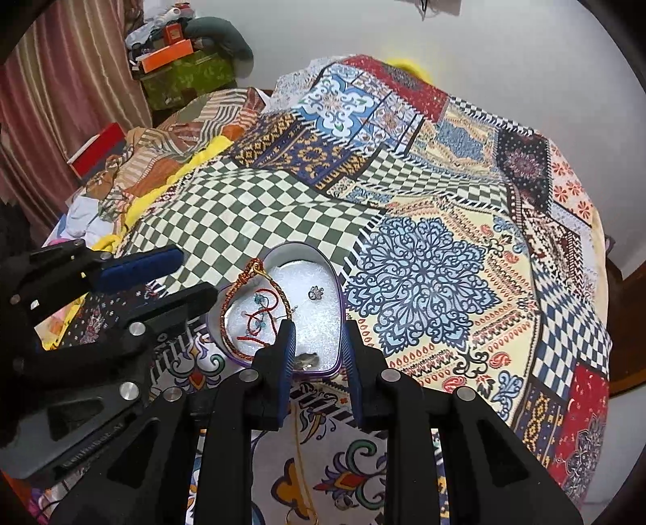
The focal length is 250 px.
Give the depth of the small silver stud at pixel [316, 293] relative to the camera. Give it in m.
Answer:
0.18
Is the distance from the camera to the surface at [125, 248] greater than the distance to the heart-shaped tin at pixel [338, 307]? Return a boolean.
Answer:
true
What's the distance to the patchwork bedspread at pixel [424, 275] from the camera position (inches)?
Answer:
7
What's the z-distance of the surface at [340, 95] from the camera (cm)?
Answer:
36
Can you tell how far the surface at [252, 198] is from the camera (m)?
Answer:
0.25
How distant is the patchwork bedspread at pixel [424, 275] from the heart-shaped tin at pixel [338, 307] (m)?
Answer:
0.08
